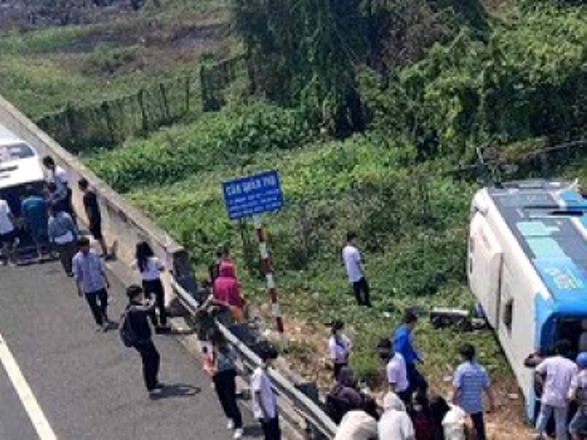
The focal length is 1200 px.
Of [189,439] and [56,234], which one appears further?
[56,234]

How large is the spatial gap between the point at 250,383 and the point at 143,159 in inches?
781

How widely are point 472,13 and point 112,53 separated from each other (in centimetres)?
2221

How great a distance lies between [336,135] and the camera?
35.7 meters

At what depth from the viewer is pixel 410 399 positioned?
1461 cm

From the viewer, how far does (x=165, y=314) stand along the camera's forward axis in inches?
727

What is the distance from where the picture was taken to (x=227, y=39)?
52685mm

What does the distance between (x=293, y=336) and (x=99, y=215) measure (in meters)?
5.37

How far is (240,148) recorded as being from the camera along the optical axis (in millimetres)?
35414

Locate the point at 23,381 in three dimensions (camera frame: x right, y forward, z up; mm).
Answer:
(-3758, 17340, -2264)

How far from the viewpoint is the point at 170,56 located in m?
54.1

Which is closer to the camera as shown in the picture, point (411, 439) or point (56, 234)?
point (411, 439)

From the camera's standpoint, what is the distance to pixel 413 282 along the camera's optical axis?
70.6 ft

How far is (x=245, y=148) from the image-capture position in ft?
117

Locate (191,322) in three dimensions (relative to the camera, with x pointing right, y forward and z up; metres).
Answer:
(-1.51, 18.23, -1.53)

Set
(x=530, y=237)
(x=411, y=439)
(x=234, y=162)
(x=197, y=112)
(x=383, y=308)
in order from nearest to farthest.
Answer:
(x=411, y=439), (x=530, y=237), (x=383, y=308), (x=234, y=162), (x=197, y=112)

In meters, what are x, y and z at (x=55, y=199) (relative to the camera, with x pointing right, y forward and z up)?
(-4.33, 22.63, 0.38)

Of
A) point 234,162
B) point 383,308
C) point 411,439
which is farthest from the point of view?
point 234,162

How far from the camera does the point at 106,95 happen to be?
1852 inches

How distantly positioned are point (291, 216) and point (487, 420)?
8995 mm

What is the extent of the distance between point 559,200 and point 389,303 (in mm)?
3537

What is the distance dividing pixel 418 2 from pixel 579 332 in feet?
72.2

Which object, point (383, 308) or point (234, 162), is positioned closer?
point (383, 308)
